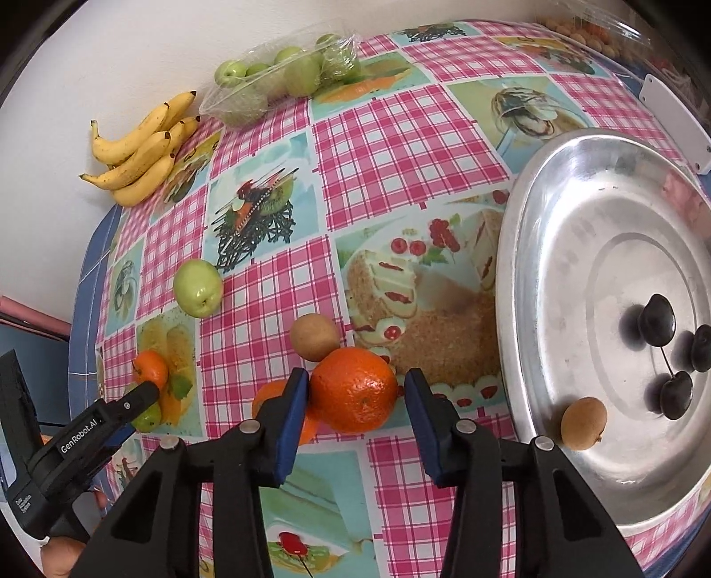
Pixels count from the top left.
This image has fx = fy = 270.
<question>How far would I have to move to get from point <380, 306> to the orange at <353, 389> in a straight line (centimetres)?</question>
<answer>around 5.3 centimeters</answer>
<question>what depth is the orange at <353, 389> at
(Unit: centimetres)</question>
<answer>around 10.9 centimeters</answer>
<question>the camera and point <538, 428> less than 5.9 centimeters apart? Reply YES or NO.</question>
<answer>NO</answer>
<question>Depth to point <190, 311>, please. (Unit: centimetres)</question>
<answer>around 16.5 centimeters</answer>
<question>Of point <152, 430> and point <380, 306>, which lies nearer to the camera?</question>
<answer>point <380, 306></answer>
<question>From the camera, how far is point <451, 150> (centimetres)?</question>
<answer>around 15.5 centimeters</answer>
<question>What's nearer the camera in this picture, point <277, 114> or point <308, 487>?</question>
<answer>point <308, 487></answer>
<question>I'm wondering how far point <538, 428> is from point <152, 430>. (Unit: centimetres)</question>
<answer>around 27.7 centimeters</answer>
